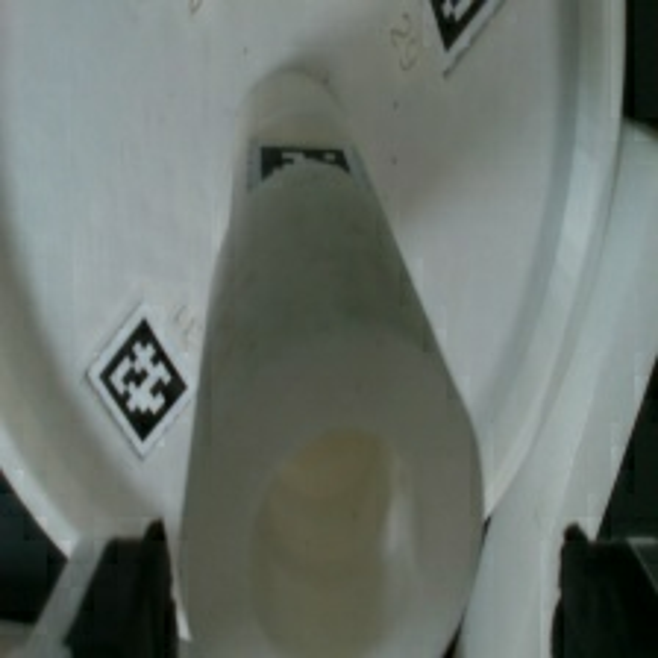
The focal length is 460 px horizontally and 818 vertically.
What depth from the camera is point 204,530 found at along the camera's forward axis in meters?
0.061

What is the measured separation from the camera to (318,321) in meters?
0.057

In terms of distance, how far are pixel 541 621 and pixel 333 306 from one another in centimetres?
15.7

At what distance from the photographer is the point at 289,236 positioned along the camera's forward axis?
2.84 inches

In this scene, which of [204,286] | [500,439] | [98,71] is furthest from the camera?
[500,439]

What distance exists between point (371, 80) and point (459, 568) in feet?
0.313

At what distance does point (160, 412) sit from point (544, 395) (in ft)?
0.446

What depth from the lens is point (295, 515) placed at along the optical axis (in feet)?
0.259

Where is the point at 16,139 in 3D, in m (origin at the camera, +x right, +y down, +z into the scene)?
(-0.089, -0.029, 0.131)

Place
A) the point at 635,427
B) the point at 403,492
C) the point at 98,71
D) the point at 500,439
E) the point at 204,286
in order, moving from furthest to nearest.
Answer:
the point at 635,427 → the point at 500,439 → the point at 204,286 → the point at 98,71 → the point at 403,492

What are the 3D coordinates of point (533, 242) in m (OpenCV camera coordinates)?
(0.070, -0.016, 0.163)

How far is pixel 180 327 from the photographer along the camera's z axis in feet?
0.503

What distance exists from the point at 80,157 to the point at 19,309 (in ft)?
0.112

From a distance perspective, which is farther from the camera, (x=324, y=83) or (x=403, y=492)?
(x=324, y=83)

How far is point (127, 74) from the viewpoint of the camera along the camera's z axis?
0.131 m

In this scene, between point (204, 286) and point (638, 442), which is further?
point (638, 442)

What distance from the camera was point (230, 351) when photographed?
63 mm

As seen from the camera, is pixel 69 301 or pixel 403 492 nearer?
pixel 403 492

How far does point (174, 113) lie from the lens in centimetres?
13.6

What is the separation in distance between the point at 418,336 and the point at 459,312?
4.37 inches

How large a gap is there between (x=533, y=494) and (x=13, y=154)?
18.3 cm

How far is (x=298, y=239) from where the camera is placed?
0.071 metres

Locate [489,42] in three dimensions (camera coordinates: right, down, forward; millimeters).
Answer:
(48, -49, 143)
